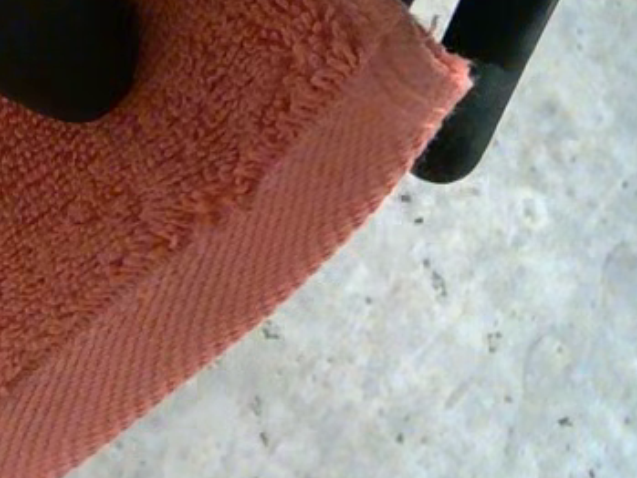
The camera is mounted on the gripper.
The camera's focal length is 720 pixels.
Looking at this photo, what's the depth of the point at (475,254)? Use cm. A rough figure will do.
69 centimeters
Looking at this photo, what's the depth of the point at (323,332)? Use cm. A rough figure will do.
60 centimeters
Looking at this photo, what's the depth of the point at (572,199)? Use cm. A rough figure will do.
77 centimeters
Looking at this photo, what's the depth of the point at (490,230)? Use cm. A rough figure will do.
71 centimeters
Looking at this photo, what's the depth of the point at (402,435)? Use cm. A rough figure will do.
62 centimeters
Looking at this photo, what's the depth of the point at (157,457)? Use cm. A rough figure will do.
52 centimeters
